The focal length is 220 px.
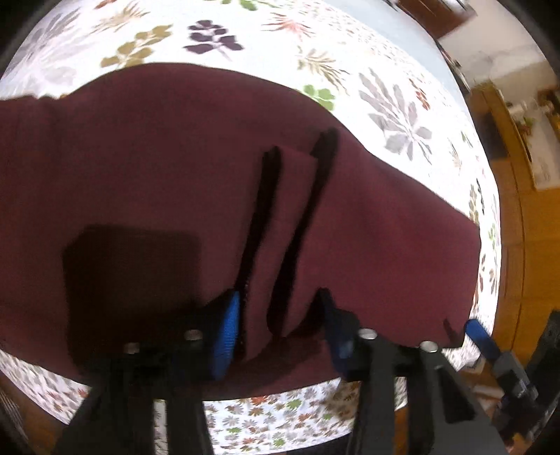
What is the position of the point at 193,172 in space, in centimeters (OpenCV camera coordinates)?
(-4.7, -3.6, 10.8)

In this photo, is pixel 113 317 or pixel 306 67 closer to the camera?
pixel 113 317

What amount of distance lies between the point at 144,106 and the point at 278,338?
0.170m

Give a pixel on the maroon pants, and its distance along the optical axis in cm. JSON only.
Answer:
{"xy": [175, 157], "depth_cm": 10.4}

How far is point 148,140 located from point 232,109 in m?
0.056

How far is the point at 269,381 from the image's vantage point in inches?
4.97

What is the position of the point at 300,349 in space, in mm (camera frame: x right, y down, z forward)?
(14, 76, 131)

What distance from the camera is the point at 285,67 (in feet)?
0.584

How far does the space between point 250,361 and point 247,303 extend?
40 millimetres

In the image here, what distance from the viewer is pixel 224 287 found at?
11.7cm

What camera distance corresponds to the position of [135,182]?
9.7 centimetres

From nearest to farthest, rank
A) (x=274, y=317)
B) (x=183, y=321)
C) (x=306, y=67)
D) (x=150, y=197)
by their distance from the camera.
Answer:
(x=183, y=321) → (x=150, y=197) → (x=274, y=317) → (x=306, y=67)

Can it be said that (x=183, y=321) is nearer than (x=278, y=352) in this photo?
Yes

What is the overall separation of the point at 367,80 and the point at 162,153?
29.2cm

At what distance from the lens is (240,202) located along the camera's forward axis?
0.119 meters

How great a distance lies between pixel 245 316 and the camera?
114mm

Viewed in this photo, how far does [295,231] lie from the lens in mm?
124

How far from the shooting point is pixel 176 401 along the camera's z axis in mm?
41
